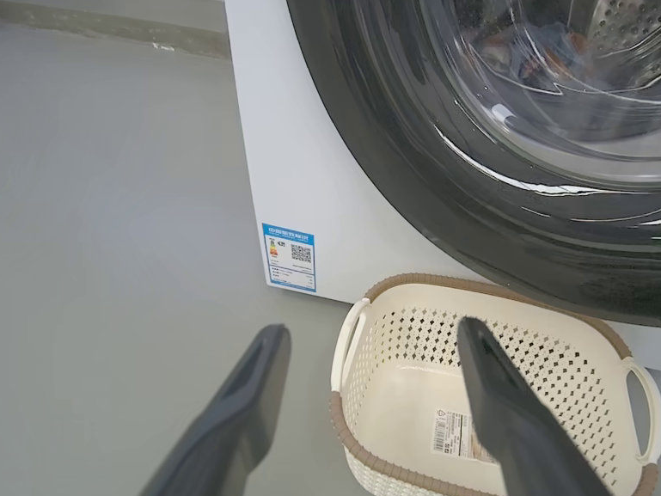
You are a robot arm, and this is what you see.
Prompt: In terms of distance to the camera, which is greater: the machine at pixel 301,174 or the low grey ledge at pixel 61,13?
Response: The low grey ledge is the farther one.

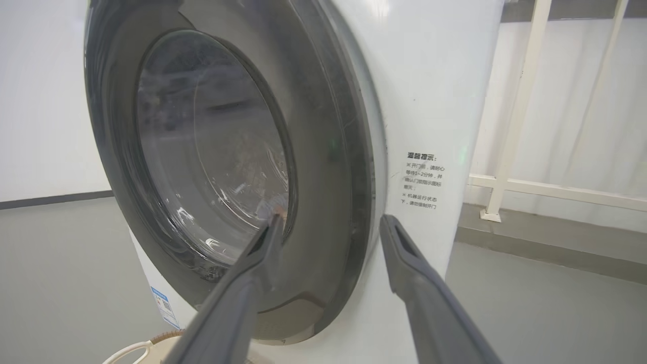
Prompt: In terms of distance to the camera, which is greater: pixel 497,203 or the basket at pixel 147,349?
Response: Pixel 497,203 is the farther one.

